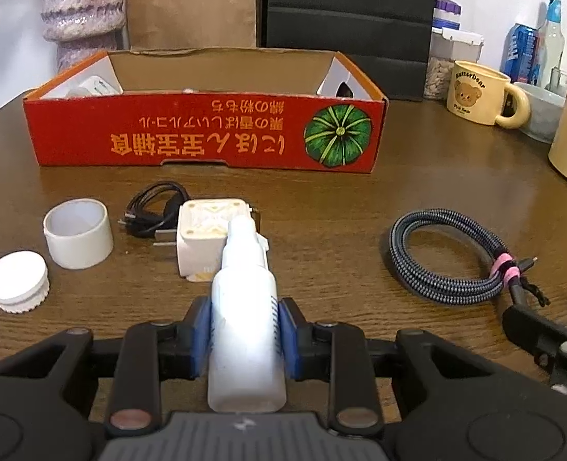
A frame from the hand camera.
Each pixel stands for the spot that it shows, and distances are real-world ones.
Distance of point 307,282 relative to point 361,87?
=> 23.8 cm.
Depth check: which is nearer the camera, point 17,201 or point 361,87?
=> Point 17,201.
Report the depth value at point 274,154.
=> 33.7 cm.
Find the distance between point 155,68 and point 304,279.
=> 41.1 cm.
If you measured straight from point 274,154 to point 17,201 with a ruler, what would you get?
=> 23.4 cm.
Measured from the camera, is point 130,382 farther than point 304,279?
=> No.
